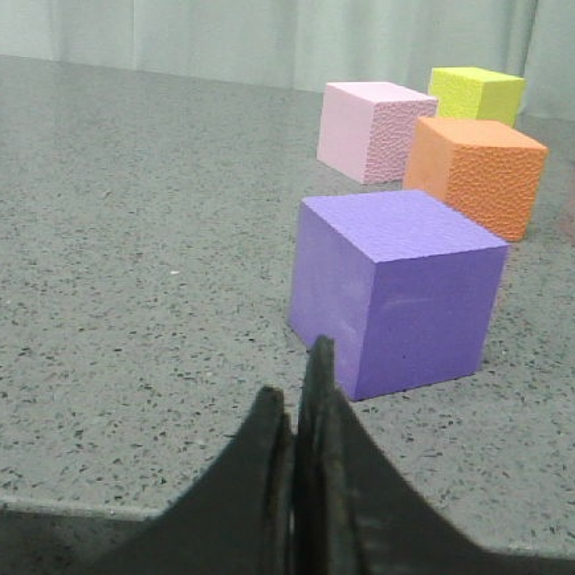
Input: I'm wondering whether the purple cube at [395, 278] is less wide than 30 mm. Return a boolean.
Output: false
